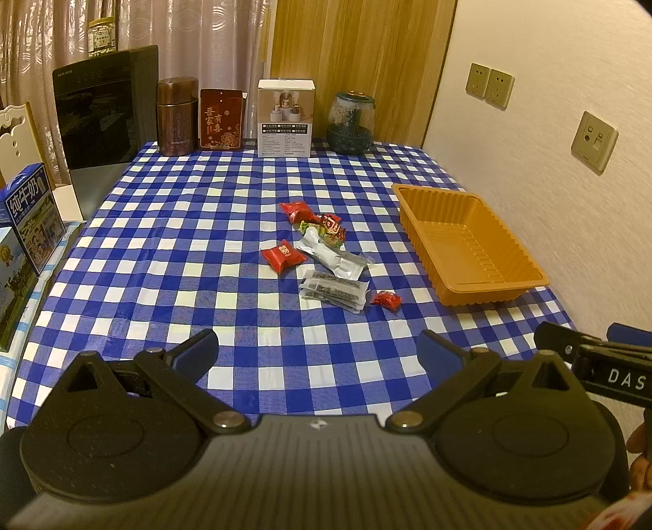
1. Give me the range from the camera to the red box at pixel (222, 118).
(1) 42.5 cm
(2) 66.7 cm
(2)
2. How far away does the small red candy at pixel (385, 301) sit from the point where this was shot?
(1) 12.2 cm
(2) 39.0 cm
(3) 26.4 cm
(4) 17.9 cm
(2)
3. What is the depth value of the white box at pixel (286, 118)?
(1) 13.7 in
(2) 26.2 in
(2)
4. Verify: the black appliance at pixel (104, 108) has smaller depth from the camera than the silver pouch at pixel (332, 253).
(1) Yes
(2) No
(2)
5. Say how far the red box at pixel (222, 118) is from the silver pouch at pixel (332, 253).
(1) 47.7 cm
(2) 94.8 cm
(1)
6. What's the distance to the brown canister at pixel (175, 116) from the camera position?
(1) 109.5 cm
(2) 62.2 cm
(2)
